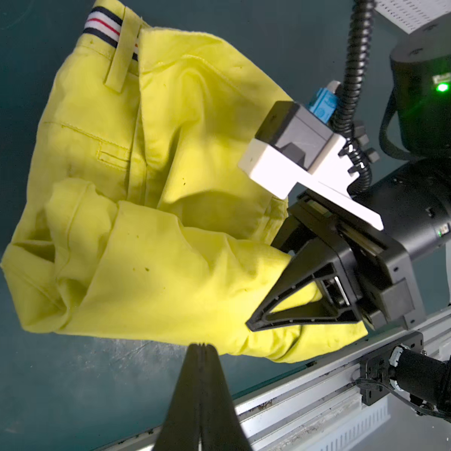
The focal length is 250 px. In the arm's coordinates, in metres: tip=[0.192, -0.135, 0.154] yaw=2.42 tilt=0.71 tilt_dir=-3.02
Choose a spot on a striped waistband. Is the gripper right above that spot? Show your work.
Striped waistband: at (103, 24)
Spot straight below the gripper: (120, 287)
Offset right in the picture ≈ -0.025 m
Offset up in the picture ≈ 0.168 m
Picture right, in the arm's axes = (cos(yaw), sin(yaw)) = (cos(2.42), sin(2.42)) = (-0.751, 0.661)
Picture up, in the arm's axes = (-sin(yaw), cos(yaw)) = (-0.661, -0.751)
Move = offset right · picture right + offset up · picture up = -0.025 · (-0.751, 0.661) + 0.168 · (-0.661, -0.751) = (-0.092, -0.143) m
Target = tip + move = (0.192, -0.135) + (-0.092, -0.143) = (0.100, -0.278) m
Length of the move = √((-0.092)² + (-0.143)²) = 0.170 m
Lined up (within 0.02 m)? 0.170 ≥ 0.02, so no
